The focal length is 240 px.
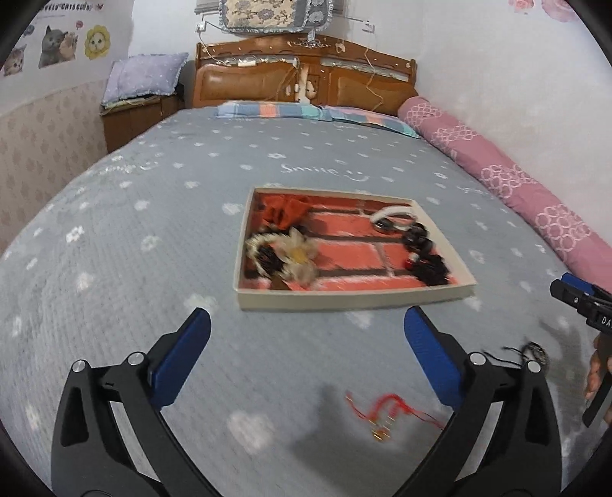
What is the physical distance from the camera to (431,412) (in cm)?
17.2

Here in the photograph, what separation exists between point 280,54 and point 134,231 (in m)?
1.761

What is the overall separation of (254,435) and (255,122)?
1.220 meters

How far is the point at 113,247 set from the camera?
0.957ft

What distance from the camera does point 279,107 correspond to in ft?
4.051

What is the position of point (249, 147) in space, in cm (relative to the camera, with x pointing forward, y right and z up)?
(71.9, -18.7, 31.5)

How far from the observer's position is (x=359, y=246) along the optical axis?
366 mm

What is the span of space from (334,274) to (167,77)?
1.780 meters

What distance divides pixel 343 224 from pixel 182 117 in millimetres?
1297

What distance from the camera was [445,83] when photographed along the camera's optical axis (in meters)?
1.187

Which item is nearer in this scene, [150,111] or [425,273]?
[425,273]

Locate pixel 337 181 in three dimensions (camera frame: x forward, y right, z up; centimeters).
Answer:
(56.4, 7.7, 15.3)

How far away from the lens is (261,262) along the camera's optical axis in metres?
0.281

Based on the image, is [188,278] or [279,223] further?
[279,223]

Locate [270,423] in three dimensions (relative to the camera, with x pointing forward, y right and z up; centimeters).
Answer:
(16.2, -3.1, -15.8)

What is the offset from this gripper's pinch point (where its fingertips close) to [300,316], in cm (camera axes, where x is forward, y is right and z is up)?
(12.9, -0.6, -4.7)

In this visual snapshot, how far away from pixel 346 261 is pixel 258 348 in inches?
6.90

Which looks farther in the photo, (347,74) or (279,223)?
(347,74)

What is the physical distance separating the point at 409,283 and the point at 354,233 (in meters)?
0.127

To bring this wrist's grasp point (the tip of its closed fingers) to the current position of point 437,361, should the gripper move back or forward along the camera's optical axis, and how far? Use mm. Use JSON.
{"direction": "back", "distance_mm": 58}

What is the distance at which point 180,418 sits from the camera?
0.483ft

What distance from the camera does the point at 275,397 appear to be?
0.183 m

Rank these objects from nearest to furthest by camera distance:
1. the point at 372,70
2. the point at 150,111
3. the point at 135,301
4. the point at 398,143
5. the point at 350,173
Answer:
the point at 135,301 → the point at 350,173 → the point at 398,143 → the point at 150,111 → the point at 372,70

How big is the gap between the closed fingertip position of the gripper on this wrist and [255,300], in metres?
0.127

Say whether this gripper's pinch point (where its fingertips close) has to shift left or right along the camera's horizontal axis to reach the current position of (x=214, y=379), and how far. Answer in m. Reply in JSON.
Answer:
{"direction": "left", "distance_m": 0.087}

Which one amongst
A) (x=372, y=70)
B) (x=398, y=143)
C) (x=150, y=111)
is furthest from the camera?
(x=372, y=70)

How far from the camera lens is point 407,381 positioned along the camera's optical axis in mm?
202
